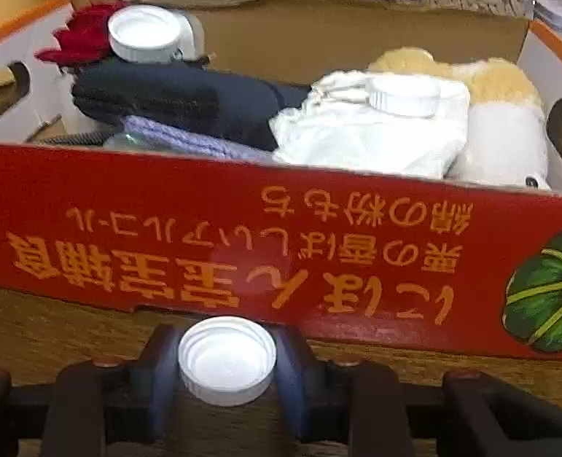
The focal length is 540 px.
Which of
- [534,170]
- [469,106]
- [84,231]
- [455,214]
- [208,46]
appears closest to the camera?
[455,214]

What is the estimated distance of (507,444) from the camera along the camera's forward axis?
68 mm

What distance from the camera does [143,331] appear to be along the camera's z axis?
18.8 centimetres

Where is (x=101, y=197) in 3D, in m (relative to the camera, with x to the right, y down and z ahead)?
(-0.054, -0.009, 0.159)

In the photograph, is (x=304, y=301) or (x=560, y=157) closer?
(x=304, y=301)

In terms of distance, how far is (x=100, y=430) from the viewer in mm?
72

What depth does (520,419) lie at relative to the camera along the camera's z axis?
79 mm

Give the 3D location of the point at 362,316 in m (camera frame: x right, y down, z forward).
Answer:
(0.027, 0.029, 0.176)

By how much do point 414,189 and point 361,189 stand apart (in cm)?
1.4

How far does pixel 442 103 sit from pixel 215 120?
0.10 m

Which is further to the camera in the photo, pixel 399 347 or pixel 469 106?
pixel 469 106

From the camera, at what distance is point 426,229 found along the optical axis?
0.15m

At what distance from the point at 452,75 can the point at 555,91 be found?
68mm

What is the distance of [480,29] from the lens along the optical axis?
0.32 m

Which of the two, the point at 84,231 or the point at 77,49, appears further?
the point at 77,49

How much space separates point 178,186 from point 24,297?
9.4 cm

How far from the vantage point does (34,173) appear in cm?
15.7

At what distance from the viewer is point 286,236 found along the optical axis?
0.16 meters

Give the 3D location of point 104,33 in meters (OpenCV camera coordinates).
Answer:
(-0.077, -0.087, 0.222)

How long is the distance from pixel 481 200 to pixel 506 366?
0.07 m

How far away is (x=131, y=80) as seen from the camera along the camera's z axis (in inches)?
7.74

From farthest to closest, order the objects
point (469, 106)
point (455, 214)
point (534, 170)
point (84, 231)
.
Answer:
point (469, 106), point (534, 170), point (84, 231), point (455, 214)

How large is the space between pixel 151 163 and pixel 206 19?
23.3 centimetres
